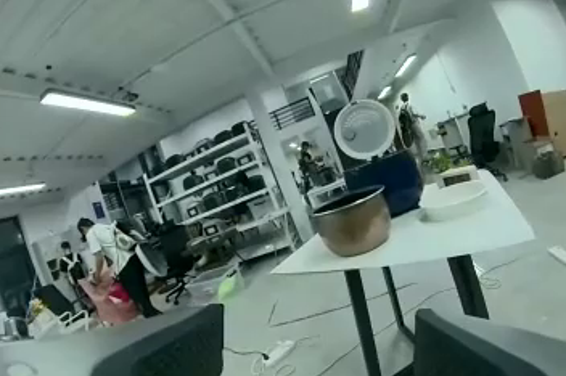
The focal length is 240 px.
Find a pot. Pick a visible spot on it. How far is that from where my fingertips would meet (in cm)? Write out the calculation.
Where the fingertips would meet: pixel (301, 306), depth ≈ 10.7 cm
Pot: pixel (351, 219), depth ≈ 61.1 cm
Forward = object depth - fingertip depth = 61.1 - 10.7 = 50.4 cm
Right of the fingertips ≈ 9.4 cm
Down from the fingertips ≈ 1.6 cm
Straight-line distance = √(forward² + right² + down²) = √(50.4² + 9.4² + 1.6²) = 51.3 cm
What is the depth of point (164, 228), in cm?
348.3
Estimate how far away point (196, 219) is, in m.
3.65
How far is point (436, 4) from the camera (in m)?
3.11
